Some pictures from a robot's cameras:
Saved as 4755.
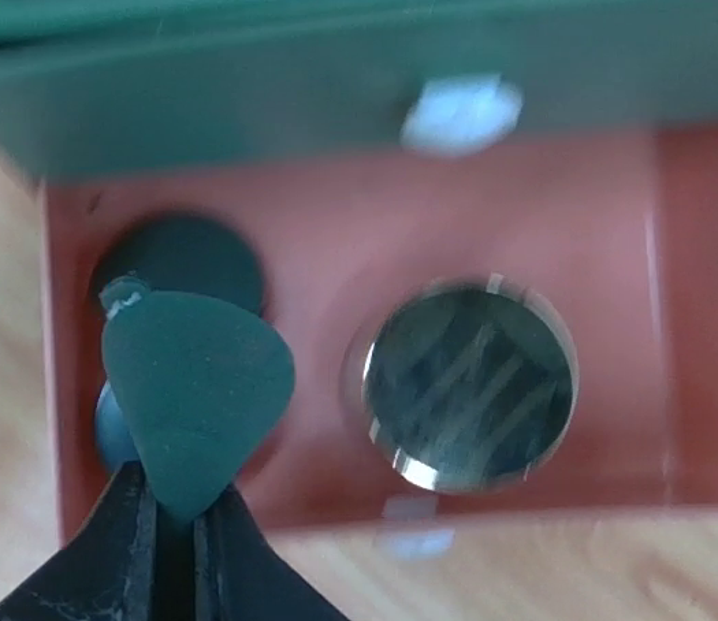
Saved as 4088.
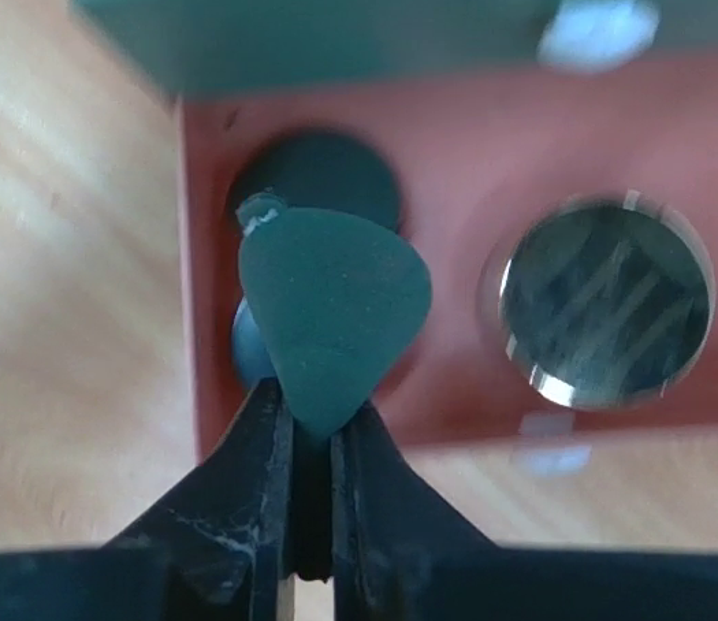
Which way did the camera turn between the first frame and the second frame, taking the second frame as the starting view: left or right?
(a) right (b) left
(a)
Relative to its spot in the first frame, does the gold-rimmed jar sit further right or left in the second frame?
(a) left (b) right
(b)
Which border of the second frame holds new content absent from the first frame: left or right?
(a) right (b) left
(b)
